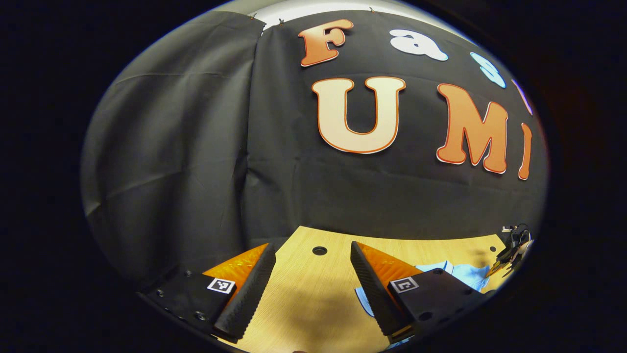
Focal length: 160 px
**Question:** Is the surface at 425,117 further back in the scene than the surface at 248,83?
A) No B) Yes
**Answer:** A)

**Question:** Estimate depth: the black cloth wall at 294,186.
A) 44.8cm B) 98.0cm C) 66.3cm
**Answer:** C)

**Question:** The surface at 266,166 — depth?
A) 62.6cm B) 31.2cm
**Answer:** A)

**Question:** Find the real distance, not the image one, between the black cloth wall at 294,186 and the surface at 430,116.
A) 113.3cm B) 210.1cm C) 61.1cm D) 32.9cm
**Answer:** C)

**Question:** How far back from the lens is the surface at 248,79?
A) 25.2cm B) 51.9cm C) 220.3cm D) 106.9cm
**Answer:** B)

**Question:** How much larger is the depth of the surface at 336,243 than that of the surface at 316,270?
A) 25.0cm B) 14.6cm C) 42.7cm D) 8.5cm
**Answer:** B)

